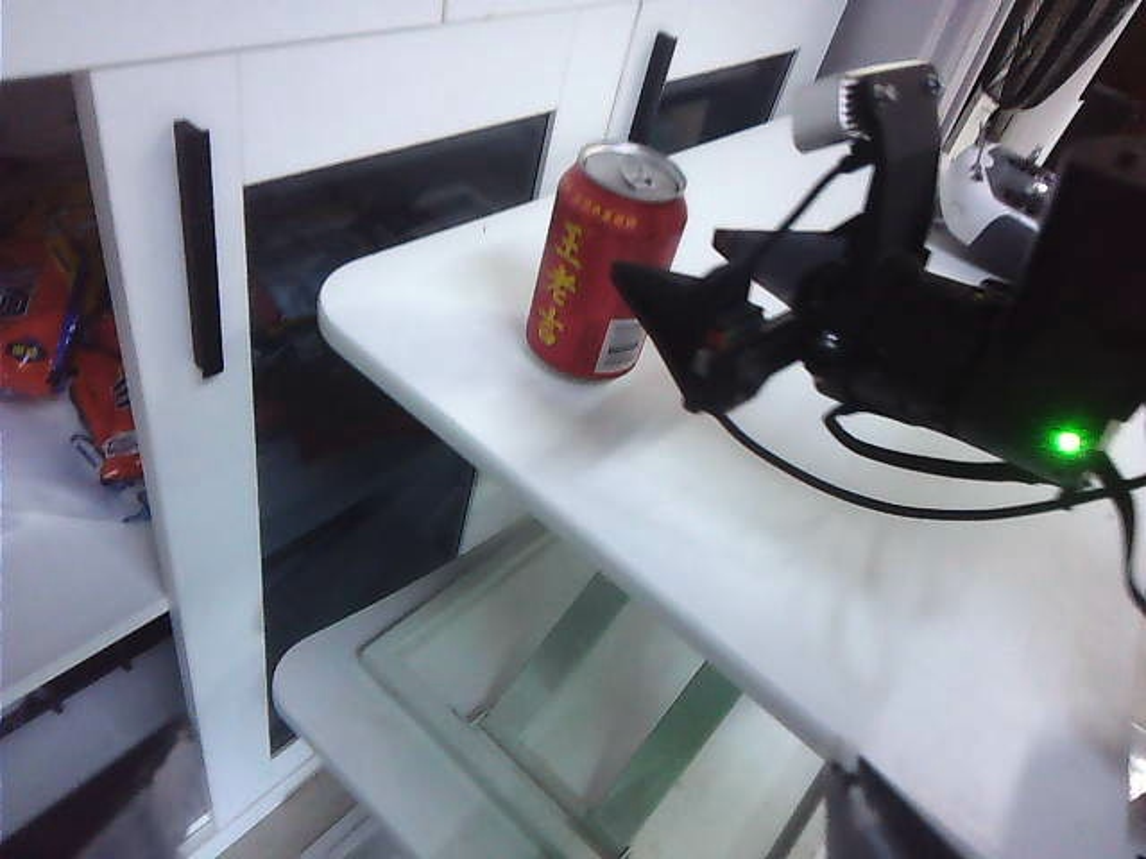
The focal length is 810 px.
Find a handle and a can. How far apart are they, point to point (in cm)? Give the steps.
Handle: pixel (192, 142), depth: about 37.6 cm
Can: pixel (618, 206), depth: about 36.7 cm
Difference in the image plane: about 19.8 cm
Depth difference = 37.6 - 36.7 = 0.9 cm
Distance = sqrt(difference in the image plane^2 + depth difference^2) = sqrt(19.8^2 + 0.9^2) = 19.8 cm
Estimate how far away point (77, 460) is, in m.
0.648
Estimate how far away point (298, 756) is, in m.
0.938
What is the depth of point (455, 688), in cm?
70.9
